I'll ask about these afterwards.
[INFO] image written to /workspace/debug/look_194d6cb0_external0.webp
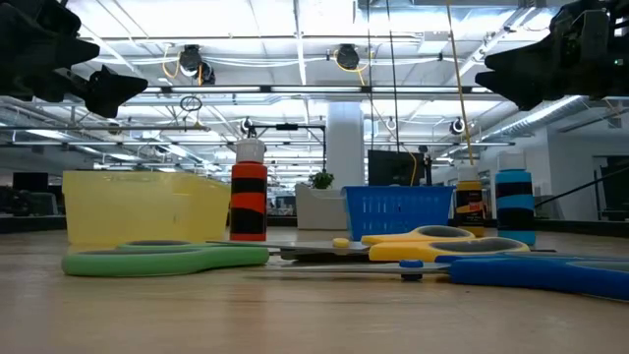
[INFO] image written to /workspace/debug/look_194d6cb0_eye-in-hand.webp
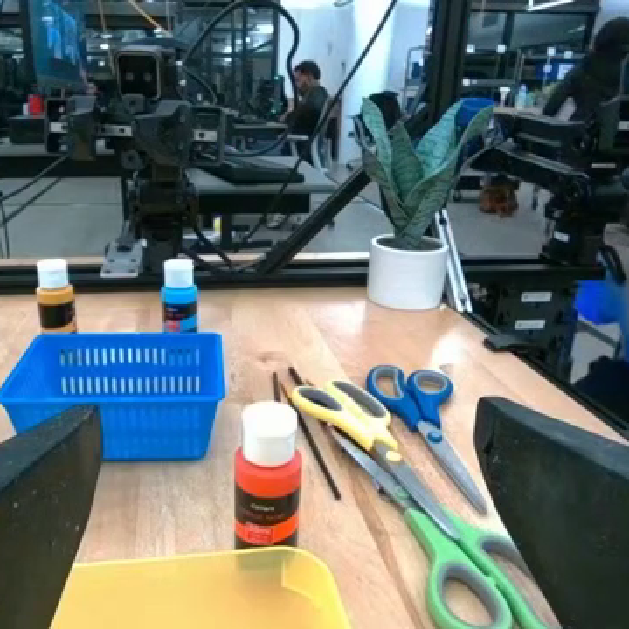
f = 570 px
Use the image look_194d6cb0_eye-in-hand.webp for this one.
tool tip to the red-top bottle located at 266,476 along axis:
132mm
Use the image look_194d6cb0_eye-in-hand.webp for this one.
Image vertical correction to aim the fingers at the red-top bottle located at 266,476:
down
